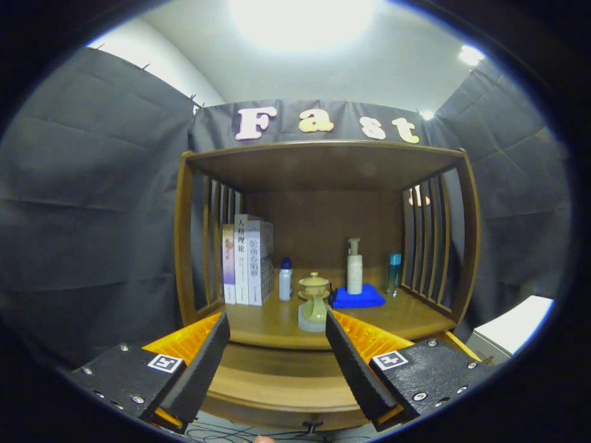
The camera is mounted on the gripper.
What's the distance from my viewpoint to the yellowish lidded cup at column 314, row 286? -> Depth: 48.6 centimetres.
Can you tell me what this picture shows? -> A two-fingered gripper faces a wooden shelf holding books, bottles, a lidded pot and a blue cloth, with dark fabric hung around it and letters above.
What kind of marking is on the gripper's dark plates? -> Black-and-white square tags
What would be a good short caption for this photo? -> Gripper facing a wooden shelf
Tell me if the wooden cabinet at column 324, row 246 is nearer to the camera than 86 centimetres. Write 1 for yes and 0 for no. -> 1
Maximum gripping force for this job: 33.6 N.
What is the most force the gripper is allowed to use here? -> The gripper may use at most 33.6 N of force.
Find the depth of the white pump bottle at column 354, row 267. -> 52.2 centimetres, roughly.
